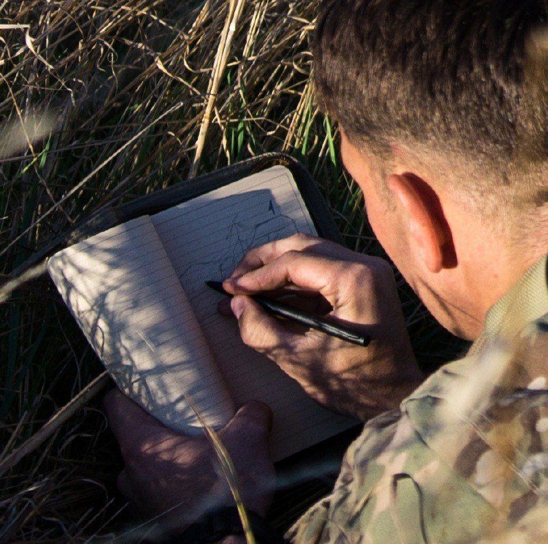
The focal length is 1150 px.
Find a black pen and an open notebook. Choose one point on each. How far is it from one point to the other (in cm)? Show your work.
Black pen: at (301, 317), depth ≈ 81.6 cm
Open notebook: at (181, 312), depth ≈ 82.0 cm
Offset in the image plane ≈ 8.6 cm
Depth offset = 82.0 − 81.6 = 0.4 cm
Total distance = √(offset in the image plane² + depth offset²) = √(8.6² + 0.4²) = 8.6 cm
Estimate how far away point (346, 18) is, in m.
0.703
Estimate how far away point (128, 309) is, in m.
0.801
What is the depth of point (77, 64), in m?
1.020
